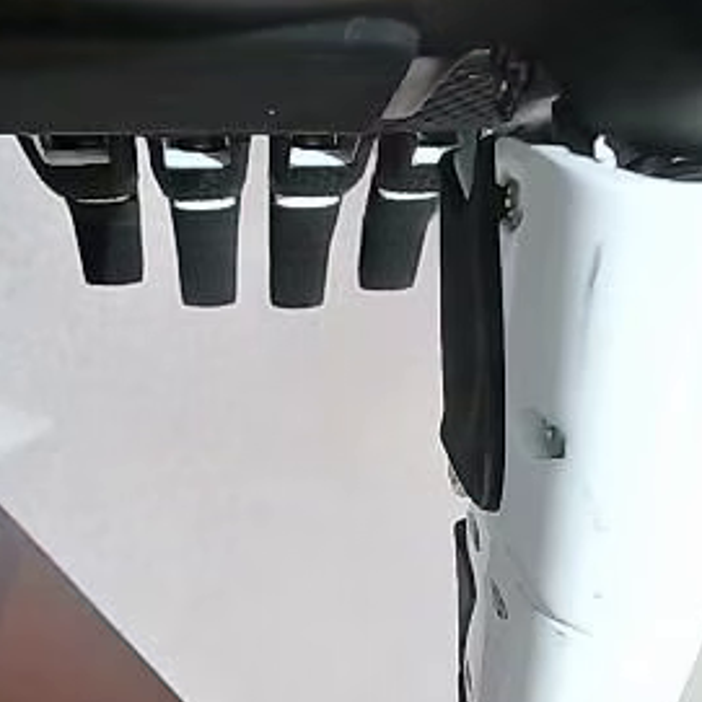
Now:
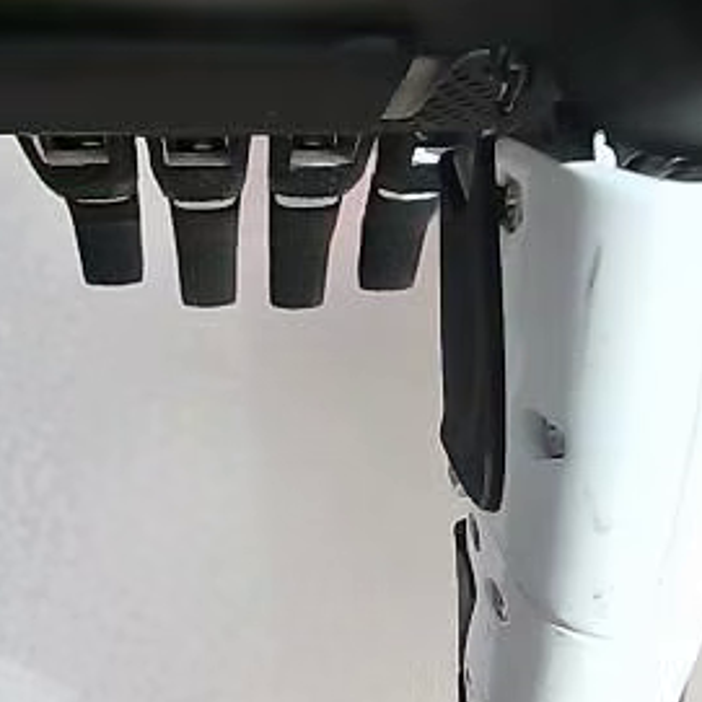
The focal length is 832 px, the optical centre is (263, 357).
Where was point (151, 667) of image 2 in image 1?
[126, 383]
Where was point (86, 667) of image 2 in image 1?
[53, 392]
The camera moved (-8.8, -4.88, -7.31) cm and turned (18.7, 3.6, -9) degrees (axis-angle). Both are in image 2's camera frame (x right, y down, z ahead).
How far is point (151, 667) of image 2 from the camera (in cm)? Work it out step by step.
Same point in image 1: (126, 383)
Lens distortion: small
With the camera's turn undone = (126, 383) rotated by (-18.7, -3.6, 9) degrees = (36, 640)
Parallax in x = 36 - 151 = -115 px
Pixels from centre = 36 - 263 = -227 px
Depth = (focal length * move right - pixels from centre * move ahead) / parallax = (832 * (-8.8) - (-227) * (-7.31)) / (-115) = (-7321.6 - 1659.37) / (-115) = -8980.97 / (-115) = 78.1 cm
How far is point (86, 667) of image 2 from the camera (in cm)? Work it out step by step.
Same point in image 1: (53, 392)
Lens distortion: small
With the camera's turn undone = (53, 392) rotated by (-18.7, -3.6, 9) degrees = (-45, 639)
Parallax in x = -45 - 86 = -131 px
Pixels from centre = -45 - 263 = -308 px
Depth = (focal length * move right - pixels from centre * move ahead) / parallax = (832 * (-8.8) - (-308) * (-7.31)) / (-131) = (-7321.6 - 2251.48) / (-131) = -9573.08 / (-131) = 73.1 cm
